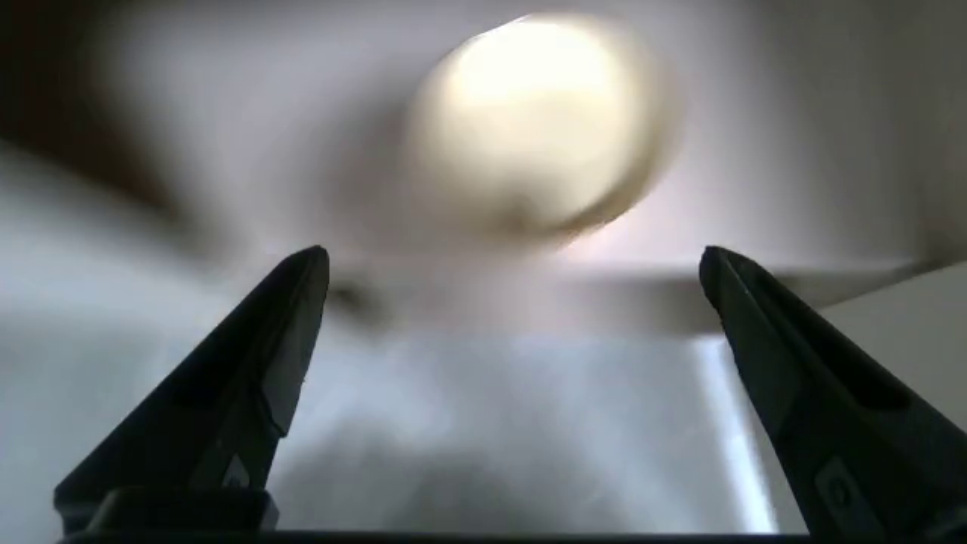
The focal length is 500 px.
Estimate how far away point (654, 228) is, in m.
0.279
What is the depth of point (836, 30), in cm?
28.4
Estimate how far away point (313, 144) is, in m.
0.339
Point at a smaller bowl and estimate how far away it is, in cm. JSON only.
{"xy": [538, 123], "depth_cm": 31.2}
